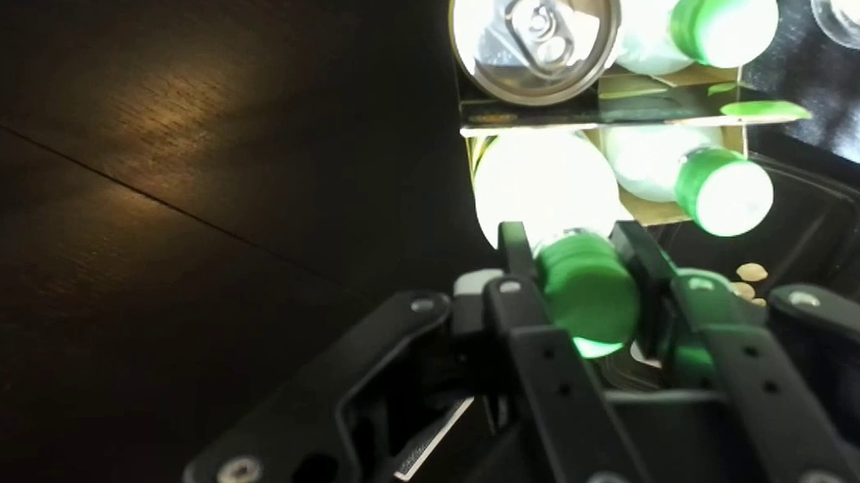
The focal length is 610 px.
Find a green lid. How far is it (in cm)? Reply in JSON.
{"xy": [727, 15], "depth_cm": 17.2}
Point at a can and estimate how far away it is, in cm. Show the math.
Pixel: (536, 11)
Edge pixels: (449, 17), (620, 17)
Apparent span = 620 − 449 = 171 px
Real span ≈ 5.5 cm
Distance = focal length × real span ÷ apparent span = 610 × 5.5 ÷ 171 = 19.6 cm
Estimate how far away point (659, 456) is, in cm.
8.4
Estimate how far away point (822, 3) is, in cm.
27.5
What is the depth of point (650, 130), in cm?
23.6
